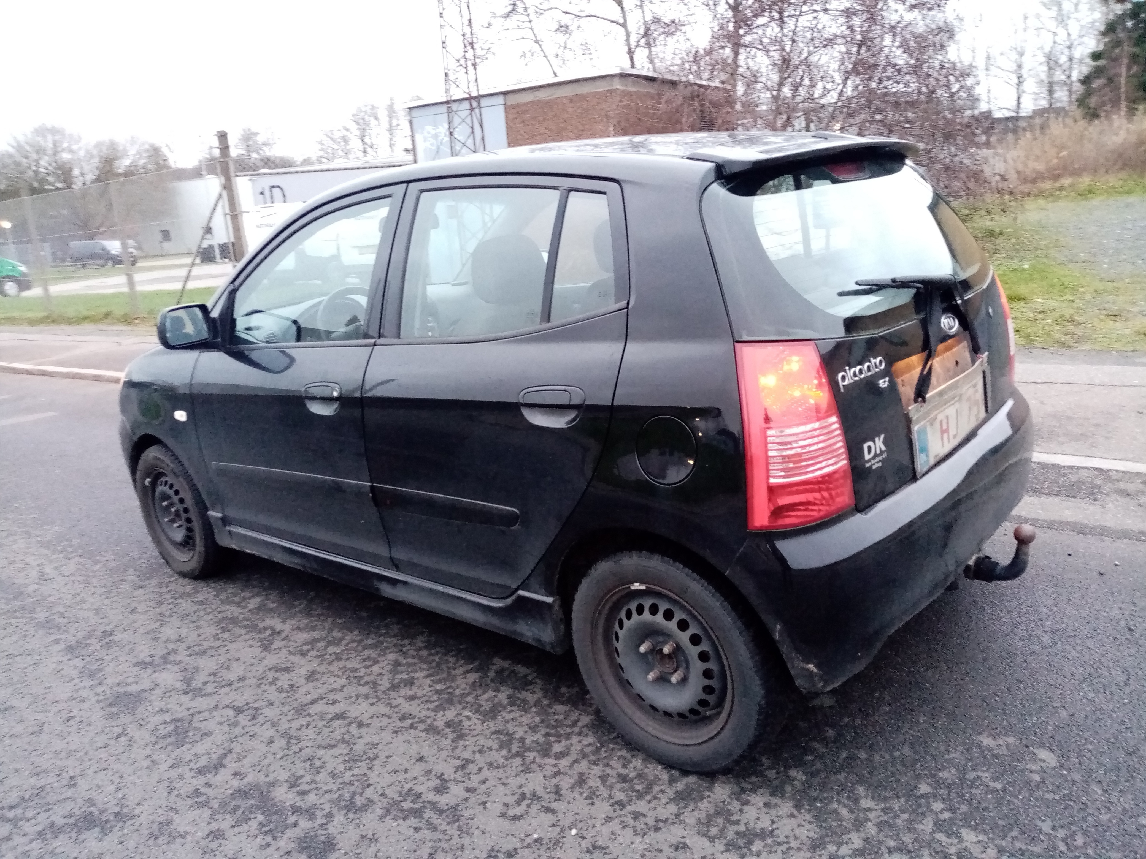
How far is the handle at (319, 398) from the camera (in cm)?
260.5
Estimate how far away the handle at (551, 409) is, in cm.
199.7
